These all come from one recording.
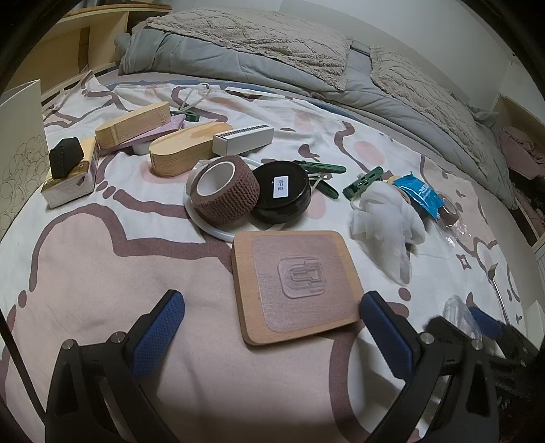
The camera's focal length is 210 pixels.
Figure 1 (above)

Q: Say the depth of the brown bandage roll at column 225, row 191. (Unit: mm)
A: 114
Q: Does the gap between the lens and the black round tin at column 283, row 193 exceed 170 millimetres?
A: no
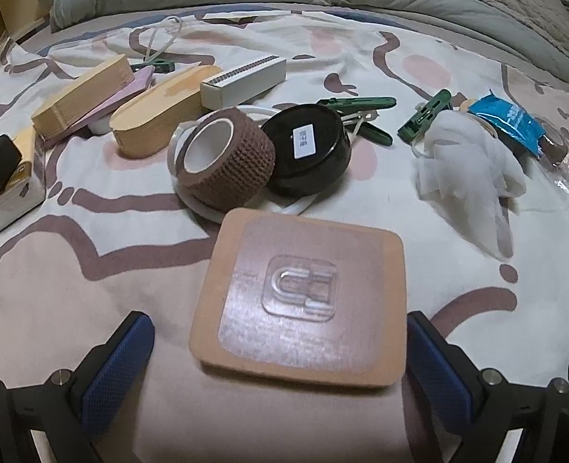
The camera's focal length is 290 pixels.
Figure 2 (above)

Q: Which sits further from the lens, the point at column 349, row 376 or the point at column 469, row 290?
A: point at column 469, row 290
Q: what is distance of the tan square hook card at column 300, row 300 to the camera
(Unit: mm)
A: 96
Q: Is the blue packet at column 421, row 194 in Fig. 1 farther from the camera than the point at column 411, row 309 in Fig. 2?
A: yes
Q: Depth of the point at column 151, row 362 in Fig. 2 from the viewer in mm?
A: 90
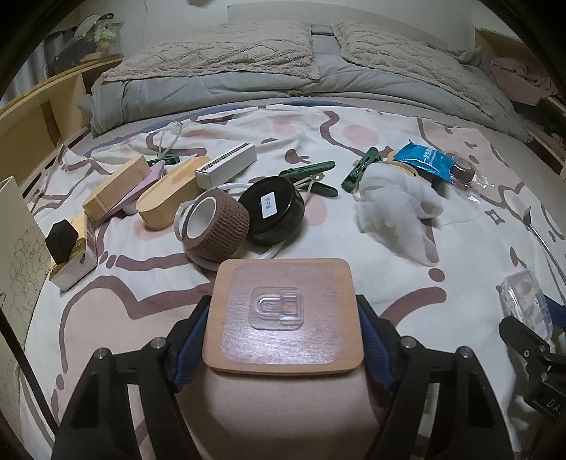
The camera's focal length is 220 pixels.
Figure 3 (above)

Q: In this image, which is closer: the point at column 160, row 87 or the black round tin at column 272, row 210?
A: black round tin at column 272, row 210
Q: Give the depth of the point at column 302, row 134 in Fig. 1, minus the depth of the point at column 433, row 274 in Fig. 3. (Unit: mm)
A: 102
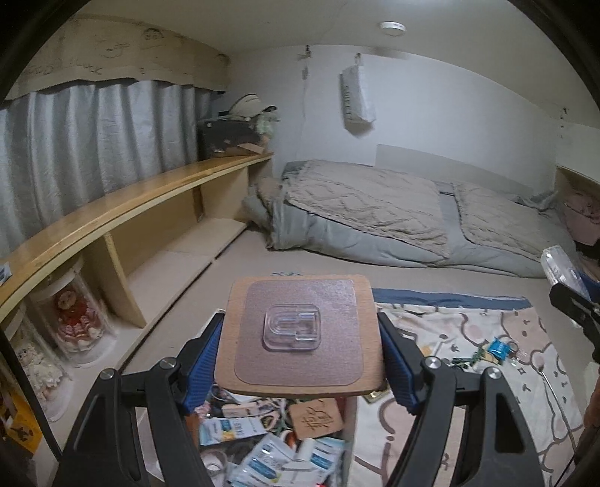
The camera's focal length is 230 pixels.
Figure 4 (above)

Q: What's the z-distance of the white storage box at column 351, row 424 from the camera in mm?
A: 253
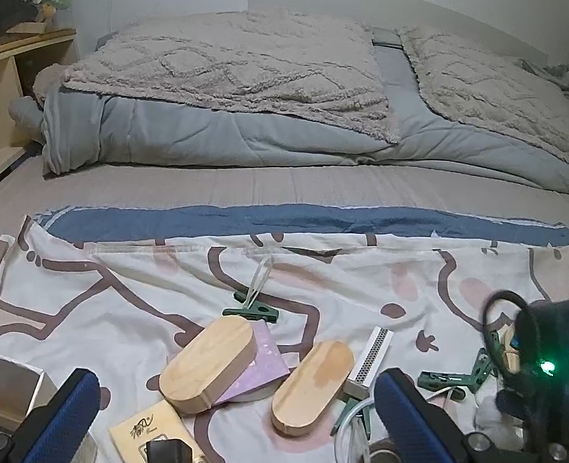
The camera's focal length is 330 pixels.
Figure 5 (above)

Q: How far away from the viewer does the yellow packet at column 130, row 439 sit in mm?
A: 175
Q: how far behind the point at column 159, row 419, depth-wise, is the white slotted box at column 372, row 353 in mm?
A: 56
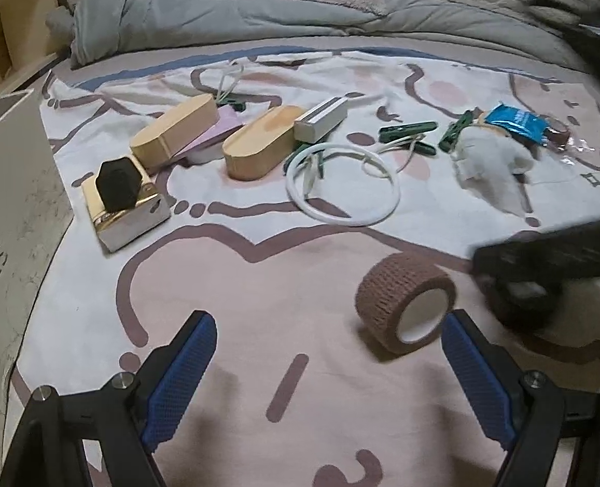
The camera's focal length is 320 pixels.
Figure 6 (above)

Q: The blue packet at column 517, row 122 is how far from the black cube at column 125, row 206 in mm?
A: 350
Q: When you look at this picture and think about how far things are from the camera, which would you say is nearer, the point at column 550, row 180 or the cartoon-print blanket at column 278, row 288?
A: cartoon-print blanket at column 278, row 288
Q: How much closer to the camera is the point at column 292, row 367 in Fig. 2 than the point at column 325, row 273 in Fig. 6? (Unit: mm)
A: 91
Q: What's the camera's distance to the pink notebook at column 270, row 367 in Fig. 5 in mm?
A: 244
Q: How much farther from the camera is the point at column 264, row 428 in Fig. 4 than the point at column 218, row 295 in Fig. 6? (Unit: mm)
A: 119
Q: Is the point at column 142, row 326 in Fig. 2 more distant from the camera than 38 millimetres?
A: yes
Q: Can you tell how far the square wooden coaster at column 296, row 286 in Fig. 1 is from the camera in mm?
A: 105
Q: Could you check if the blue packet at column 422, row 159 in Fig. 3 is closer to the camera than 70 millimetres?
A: no
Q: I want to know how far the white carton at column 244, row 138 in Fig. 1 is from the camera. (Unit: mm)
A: 174
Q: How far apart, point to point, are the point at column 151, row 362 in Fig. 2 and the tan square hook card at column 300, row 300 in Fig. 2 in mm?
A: 59
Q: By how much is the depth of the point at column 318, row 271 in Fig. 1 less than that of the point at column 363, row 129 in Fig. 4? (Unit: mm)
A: 901
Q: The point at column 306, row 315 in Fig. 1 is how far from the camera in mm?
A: 96
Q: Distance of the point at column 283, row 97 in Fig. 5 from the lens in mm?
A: 605
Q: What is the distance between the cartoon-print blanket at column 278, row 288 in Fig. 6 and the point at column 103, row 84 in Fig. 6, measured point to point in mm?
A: 370
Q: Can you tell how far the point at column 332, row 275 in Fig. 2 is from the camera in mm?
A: 101
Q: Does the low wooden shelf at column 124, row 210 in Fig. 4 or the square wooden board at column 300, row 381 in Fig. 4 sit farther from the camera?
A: low wooden shelf
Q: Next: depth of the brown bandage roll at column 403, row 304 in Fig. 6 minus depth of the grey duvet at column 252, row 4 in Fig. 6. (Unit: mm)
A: -396
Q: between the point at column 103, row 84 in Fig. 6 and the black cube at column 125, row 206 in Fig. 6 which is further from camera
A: point at column 103, row 84 in Fig. 6
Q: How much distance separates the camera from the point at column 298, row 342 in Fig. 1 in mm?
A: 97
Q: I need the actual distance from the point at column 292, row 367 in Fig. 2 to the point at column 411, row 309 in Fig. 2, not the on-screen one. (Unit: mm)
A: 55
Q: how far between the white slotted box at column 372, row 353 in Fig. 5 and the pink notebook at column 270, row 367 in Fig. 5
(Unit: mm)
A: 84
